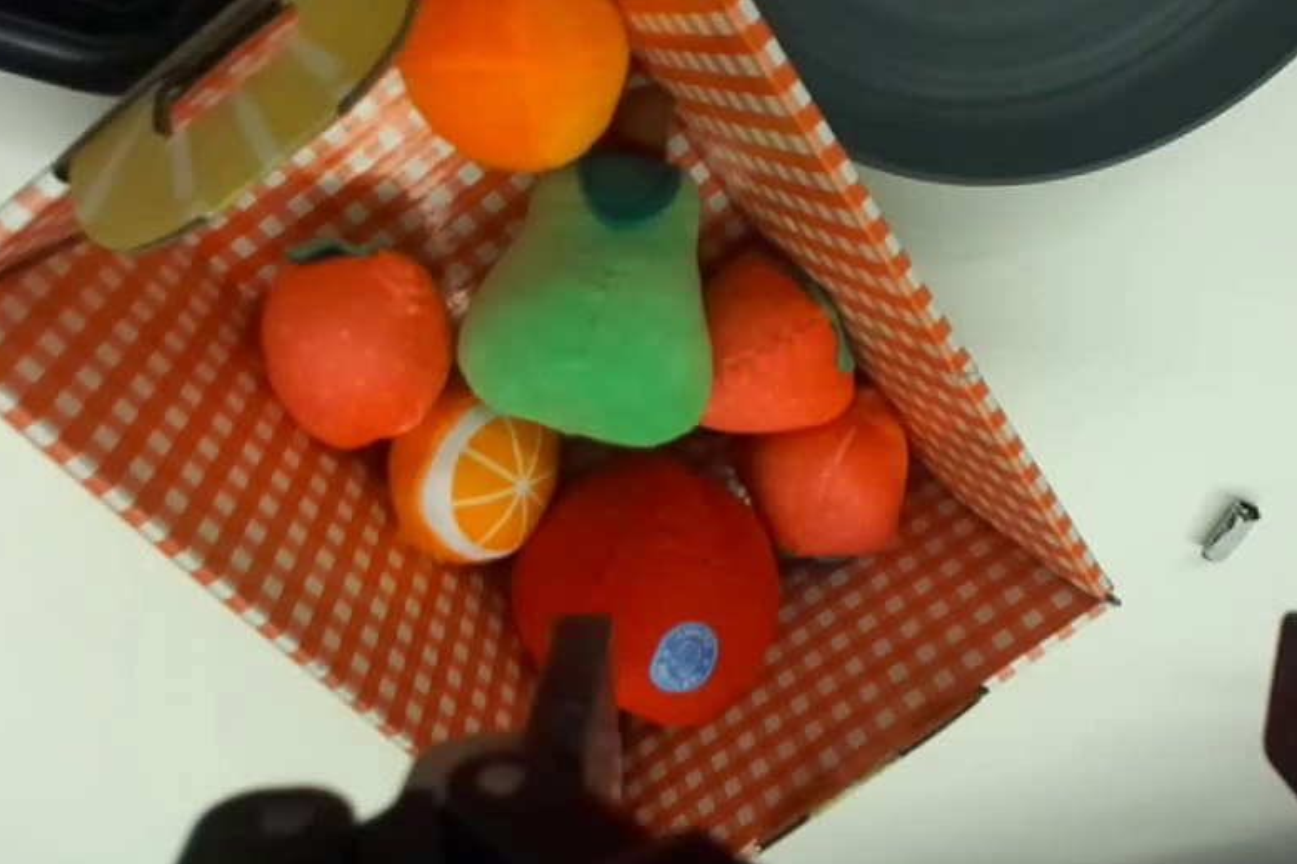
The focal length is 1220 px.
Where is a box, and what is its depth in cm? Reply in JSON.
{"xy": [87, 336], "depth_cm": 28.1}
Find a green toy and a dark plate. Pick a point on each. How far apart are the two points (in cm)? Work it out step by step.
Green toy: pixel (584, 347), depth ≈ 30.2 cm
Dark plate: pixel (1021, 30), depth ≈ 35.6 cm
Difference across the image ≈ 15.7 cm
Depth difference = 35.6 - 30.2 = 5.4 cm
Total distance = sqrt(difference across the image^2 + depth difference^2) = sqrt(15.7^2 + 5.4^2) = 16.6 cm
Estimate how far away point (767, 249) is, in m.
0.359
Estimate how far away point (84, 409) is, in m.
0.269
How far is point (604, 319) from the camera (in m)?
0.302
